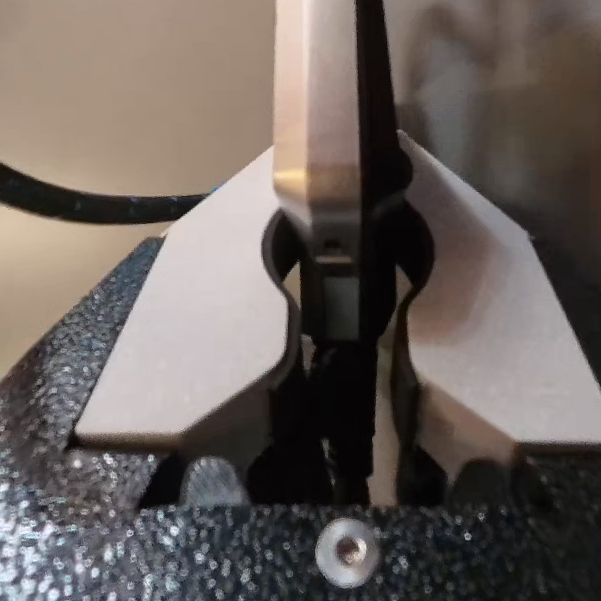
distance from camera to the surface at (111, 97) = 275 mm
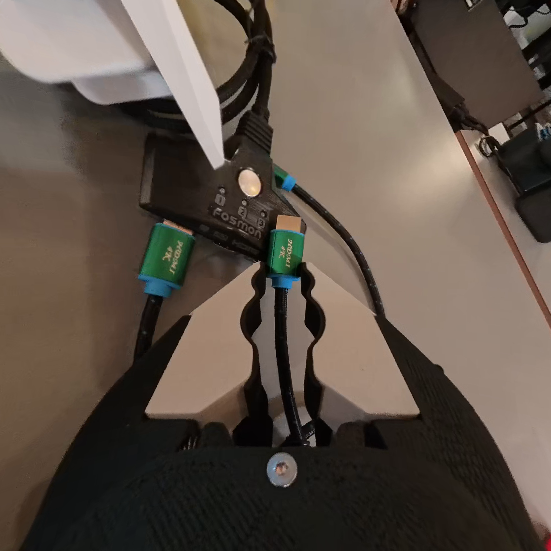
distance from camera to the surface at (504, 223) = 343 mm
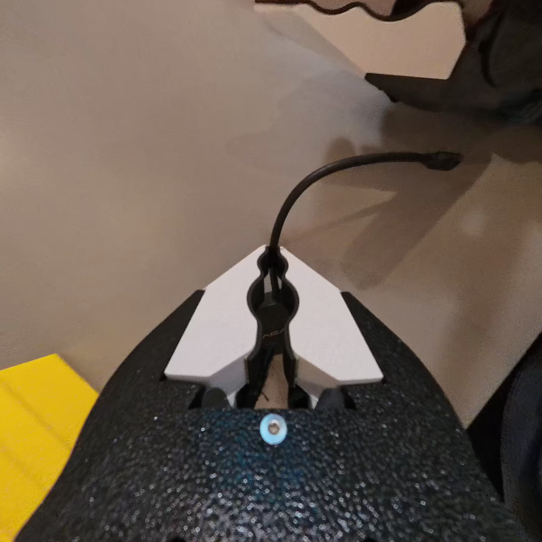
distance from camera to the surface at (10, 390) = 181 mm
